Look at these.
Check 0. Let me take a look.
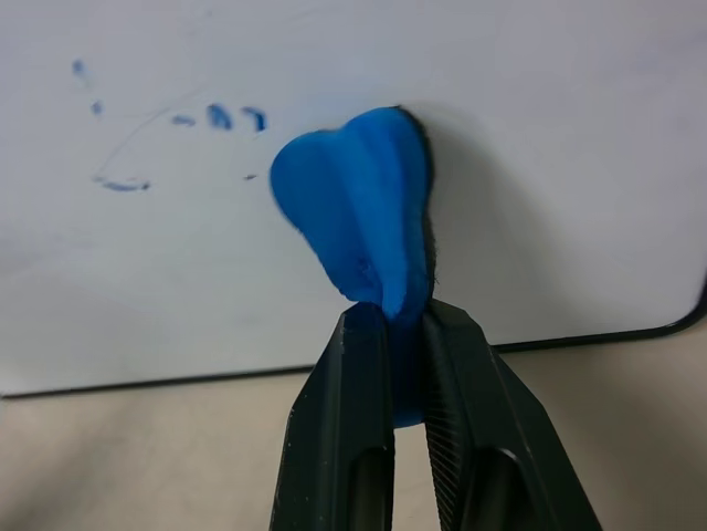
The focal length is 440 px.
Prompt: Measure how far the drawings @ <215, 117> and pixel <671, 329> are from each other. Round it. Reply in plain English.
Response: Roughly 0.14 m.

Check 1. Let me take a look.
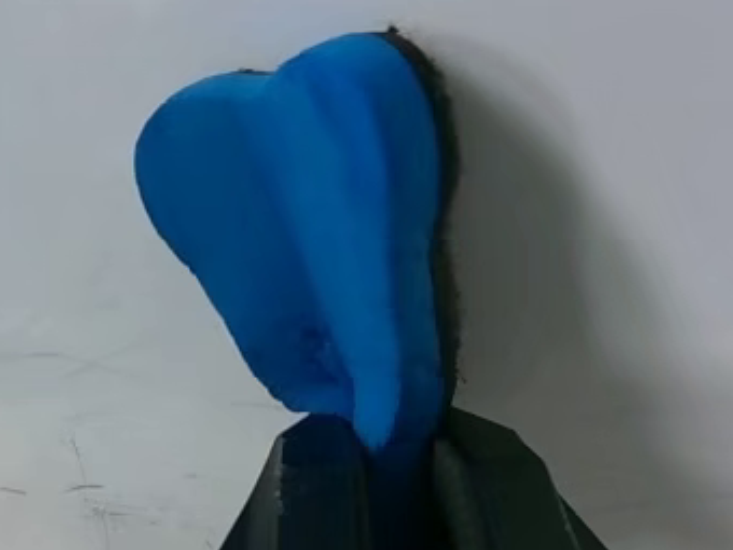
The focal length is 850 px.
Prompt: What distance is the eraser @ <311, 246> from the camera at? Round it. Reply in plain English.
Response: Approximately 0.09 m.

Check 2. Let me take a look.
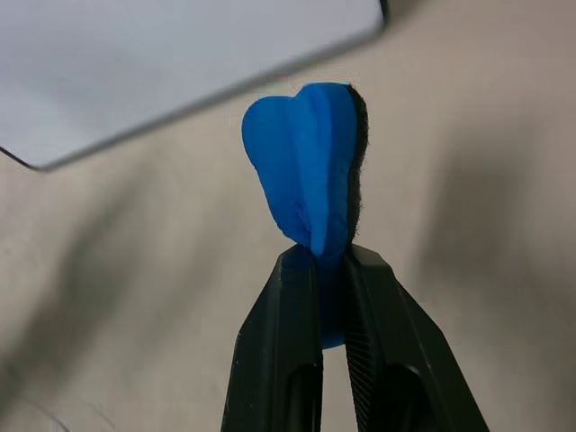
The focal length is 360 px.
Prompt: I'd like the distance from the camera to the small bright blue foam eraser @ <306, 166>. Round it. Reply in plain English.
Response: About 0.08 m from the camera.

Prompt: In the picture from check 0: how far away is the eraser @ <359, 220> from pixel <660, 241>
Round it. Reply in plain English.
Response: About 0.08 m, straight-line.

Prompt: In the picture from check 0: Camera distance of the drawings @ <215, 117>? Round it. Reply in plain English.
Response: The drawings @ <215, 117> sits about 0.10 m away.

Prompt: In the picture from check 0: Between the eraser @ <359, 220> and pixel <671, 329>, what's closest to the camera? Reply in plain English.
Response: The eraser @ <359, 220> is nearer.

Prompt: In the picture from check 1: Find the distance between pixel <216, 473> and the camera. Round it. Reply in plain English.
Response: Maybe 0.13 m.

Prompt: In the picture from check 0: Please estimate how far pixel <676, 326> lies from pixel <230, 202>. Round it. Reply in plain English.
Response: roughly 0.14 m

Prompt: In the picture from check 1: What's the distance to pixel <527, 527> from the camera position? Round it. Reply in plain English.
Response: 0.07 m or so.

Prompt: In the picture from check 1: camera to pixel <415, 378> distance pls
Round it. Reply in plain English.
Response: 0.09 m, roughly.

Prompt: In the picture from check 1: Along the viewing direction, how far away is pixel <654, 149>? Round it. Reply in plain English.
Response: Roughly 0.08 m.

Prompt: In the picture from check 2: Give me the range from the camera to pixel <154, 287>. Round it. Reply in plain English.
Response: The depth is 0.20 m.

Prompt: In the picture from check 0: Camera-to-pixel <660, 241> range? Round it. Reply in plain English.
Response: Depth: 0.11 m.

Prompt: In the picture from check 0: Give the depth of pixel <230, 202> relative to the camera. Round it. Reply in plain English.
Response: Roughly 0.12 m from the viewpoint.

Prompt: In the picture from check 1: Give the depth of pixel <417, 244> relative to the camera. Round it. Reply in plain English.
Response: It's roughly 0.08 m from the lens.

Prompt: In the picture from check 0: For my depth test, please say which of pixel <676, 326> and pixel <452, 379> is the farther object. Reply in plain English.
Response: The farther one is pixel <676, 326>.

